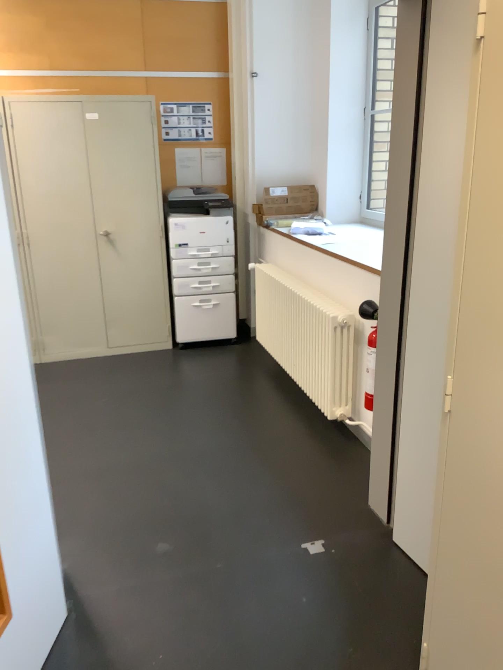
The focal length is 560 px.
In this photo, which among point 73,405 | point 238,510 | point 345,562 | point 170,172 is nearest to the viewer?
point 345,562

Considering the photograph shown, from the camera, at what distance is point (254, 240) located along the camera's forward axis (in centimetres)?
459

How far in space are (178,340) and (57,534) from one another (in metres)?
2.31

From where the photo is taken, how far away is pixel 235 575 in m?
2.08

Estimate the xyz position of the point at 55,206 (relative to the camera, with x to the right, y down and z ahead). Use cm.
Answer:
(-140, -87, 403)

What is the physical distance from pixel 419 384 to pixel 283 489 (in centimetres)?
97

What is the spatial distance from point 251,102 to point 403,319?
2836mm

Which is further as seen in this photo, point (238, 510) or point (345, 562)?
point (238, 510)

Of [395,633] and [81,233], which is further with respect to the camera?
[81,233]

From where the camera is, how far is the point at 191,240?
169 inches

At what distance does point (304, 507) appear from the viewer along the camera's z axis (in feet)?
8.09

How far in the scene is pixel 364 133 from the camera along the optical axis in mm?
4289

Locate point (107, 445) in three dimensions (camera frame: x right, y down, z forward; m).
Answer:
(-0.77, 0.64, 3.04)

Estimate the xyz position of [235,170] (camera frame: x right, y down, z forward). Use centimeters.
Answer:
(-12, -130, 462)

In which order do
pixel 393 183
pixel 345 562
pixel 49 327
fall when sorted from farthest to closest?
1. pixel 49 327
2. pixel 345 562
3. pixel 393 183

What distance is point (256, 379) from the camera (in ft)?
12.8

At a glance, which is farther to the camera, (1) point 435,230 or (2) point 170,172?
(2) point 170,172

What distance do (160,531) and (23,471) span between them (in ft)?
2.96

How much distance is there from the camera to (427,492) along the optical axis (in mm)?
1947

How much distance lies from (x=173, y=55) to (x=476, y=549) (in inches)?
167

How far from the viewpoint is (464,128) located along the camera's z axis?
1.14 meters

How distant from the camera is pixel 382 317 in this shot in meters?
2.21

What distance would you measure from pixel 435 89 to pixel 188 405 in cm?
237
